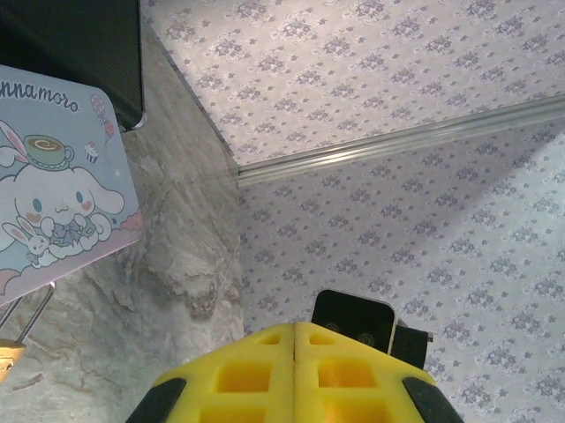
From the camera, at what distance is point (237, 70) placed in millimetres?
678

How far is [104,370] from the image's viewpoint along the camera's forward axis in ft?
1.075

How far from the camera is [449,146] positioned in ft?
2.847

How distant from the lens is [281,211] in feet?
2.985

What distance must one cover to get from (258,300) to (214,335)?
25.6cm

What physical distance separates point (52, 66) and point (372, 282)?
0.690 m

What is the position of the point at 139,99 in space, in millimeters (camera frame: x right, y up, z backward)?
(-152, 117, -355)

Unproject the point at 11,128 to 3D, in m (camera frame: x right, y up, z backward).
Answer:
(-0.158, 0.048, -0.196)

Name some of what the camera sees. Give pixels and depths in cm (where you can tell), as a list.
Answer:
- padlock [5, 359]
- counter [132, 317]: 38.2 cm

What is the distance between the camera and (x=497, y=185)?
2.614ft

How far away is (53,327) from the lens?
283mm

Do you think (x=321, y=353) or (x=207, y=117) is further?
(x=207, y=117)

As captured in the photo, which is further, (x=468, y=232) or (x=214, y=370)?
(x=468, y=232)

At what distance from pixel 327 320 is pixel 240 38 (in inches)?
22.84

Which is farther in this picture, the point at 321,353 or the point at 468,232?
the point at 468,232

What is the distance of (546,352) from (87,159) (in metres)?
0.800

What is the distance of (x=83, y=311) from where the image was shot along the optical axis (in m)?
0.316

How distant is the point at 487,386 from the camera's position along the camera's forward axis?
641 mm
